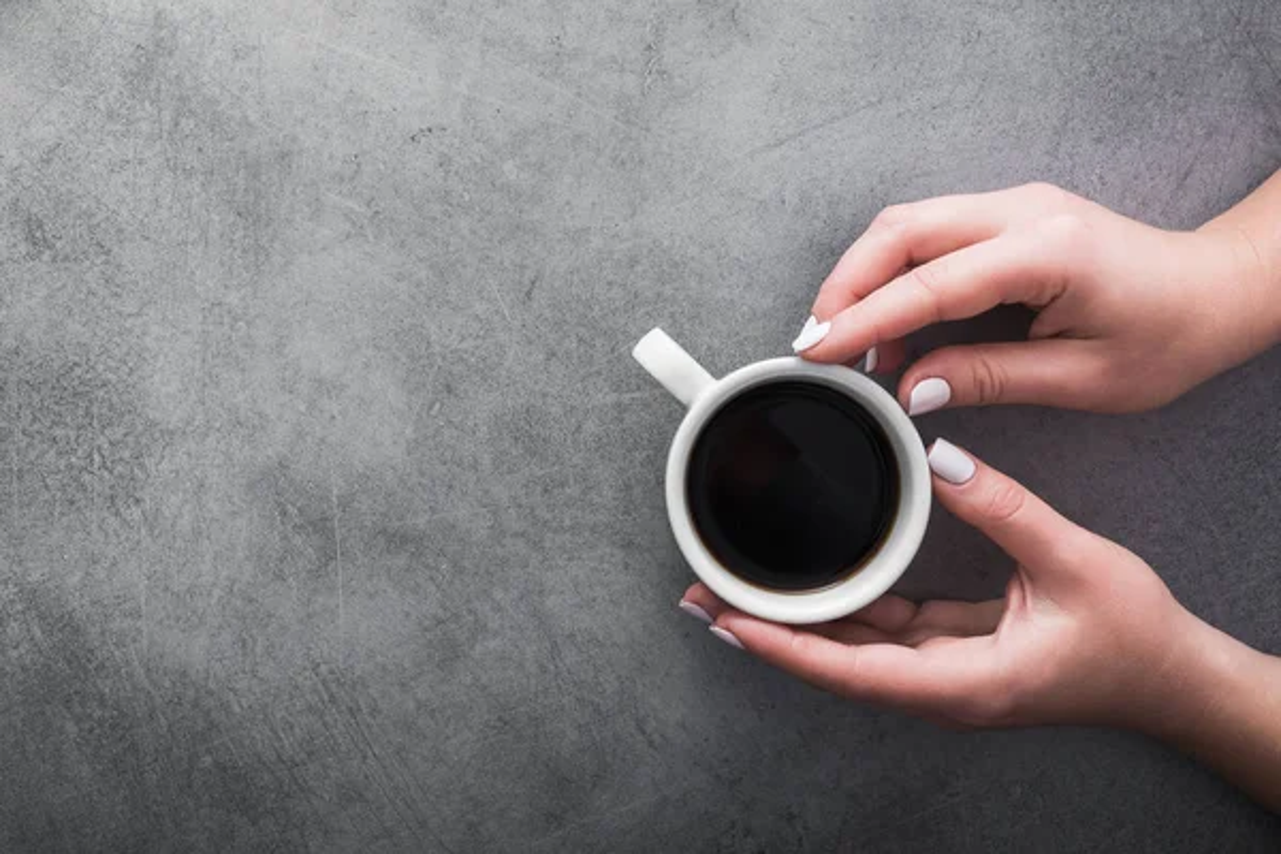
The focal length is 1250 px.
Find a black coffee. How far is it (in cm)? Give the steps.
Position in the image: (793, 485)
Edges: (690, 462), (893, 509)
Span in pixels = √((893 − 690)² + (509 − 462)²) = 208 px
Real span ≈ 6.9 cm
Distance from the camera = focal length × real span ÷ span in pixels = 1250 × 6.9 ÷ 208 = 41.5 cm
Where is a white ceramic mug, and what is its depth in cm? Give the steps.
Position in the image: (731, 387)
Edges: (645, 336), (891, 583)
Span in pixels = √((891 − 645)² + (583 − 336)²) = 349 px
Real span ≈ 10.8 cm
Distance from the camera = focal length × real span ÷ span in pixels = 1250 × 10.8 ÷ 349 = 38.7 cm
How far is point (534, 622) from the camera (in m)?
0.45
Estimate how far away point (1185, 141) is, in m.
0.45
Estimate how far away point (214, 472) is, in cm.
45.3
